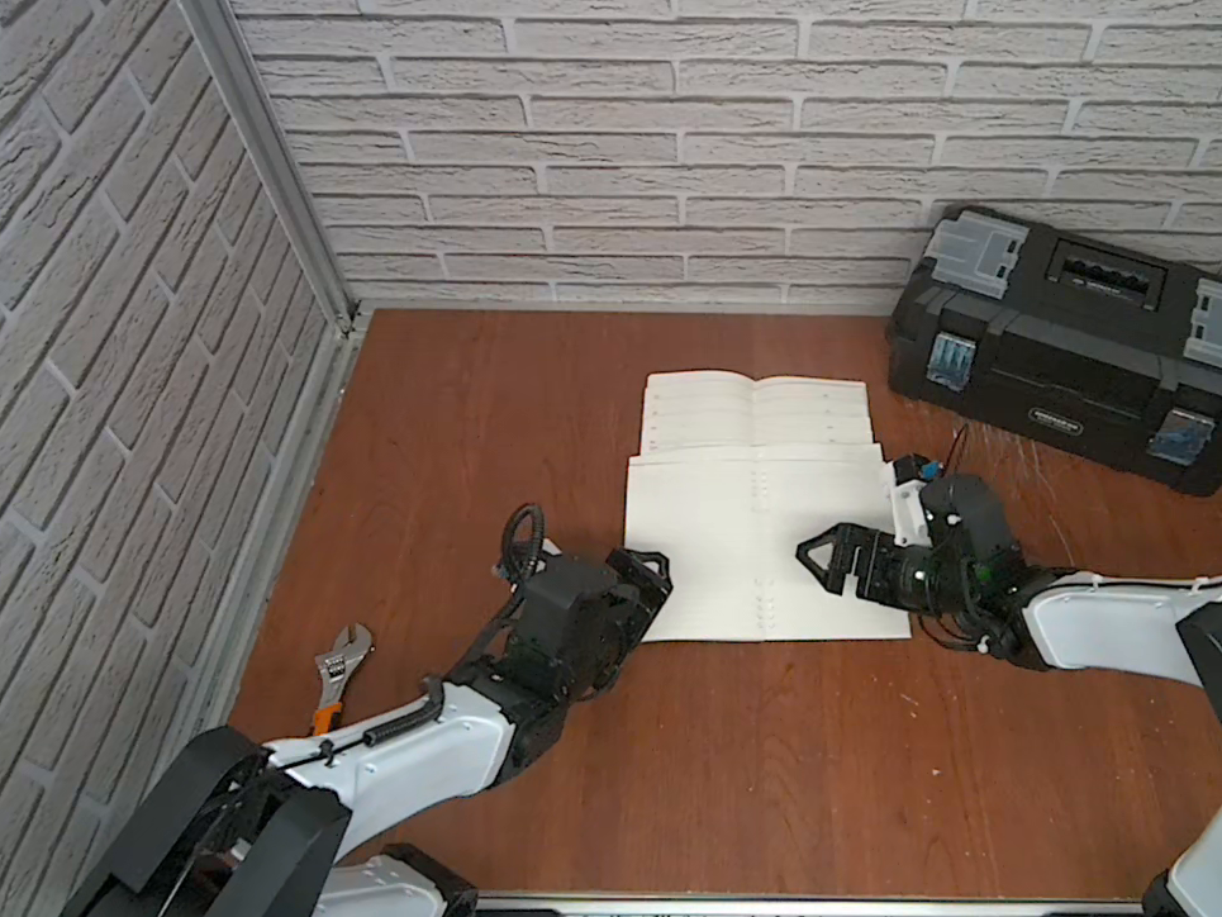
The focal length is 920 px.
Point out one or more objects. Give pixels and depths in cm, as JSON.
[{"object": "black grey toolbox", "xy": [1149, 369], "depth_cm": 94.9}]
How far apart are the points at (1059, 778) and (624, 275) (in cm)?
78.1
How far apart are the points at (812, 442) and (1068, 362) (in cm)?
29.5
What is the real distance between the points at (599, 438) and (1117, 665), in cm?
64.5
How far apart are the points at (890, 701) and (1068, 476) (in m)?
0.36
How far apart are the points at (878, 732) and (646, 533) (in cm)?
32.2
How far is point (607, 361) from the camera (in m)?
1.19
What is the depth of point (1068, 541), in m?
1.01
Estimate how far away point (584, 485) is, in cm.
106.0
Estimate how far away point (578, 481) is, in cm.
106.3
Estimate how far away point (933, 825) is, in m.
0.83
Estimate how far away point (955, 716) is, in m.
0.89
